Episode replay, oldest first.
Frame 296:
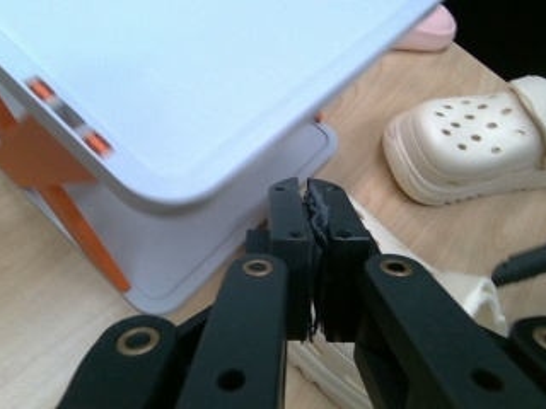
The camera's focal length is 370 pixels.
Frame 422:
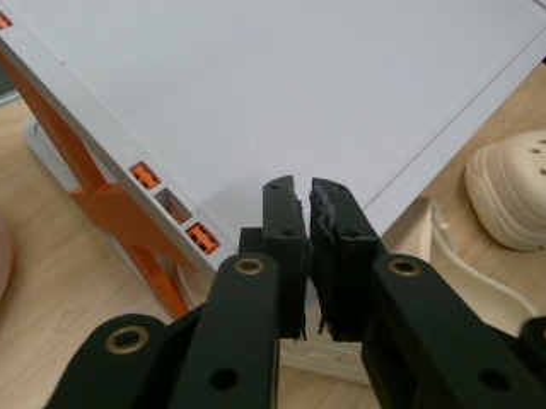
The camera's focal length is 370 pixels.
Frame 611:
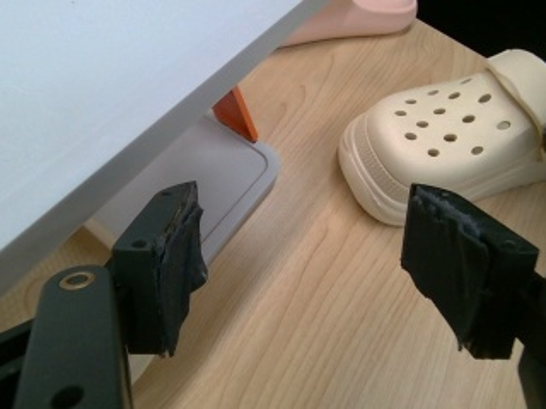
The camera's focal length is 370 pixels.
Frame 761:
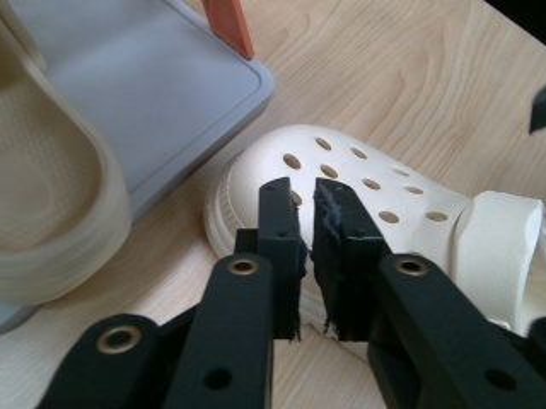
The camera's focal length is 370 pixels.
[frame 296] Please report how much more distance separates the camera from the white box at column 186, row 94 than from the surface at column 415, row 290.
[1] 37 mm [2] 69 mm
2
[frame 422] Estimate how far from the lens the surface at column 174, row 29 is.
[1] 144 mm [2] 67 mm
1
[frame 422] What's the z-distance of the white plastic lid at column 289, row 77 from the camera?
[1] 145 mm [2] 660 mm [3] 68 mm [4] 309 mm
1
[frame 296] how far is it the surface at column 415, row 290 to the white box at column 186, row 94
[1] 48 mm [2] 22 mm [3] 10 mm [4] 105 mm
4
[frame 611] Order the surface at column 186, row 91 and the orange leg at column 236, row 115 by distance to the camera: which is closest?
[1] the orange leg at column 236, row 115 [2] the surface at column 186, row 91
2
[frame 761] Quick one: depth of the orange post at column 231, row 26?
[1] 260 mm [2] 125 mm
1
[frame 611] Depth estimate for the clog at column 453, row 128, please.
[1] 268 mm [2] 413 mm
1
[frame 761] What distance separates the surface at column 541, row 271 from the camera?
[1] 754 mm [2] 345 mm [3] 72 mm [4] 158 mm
4
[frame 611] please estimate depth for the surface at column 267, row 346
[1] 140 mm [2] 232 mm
2
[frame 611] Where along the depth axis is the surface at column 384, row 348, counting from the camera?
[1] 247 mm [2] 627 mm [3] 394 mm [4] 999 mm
1
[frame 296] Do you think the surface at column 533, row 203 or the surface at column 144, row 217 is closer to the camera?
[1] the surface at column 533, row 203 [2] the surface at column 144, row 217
2
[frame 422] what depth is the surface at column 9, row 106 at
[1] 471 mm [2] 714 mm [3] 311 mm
3
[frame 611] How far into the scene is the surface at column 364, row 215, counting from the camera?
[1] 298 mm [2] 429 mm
1
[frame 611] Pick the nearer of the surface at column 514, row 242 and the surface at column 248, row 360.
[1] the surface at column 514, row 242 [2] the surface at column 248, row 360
1
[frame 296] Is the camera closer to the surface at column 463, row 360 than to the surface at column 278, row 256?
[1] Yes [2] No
1
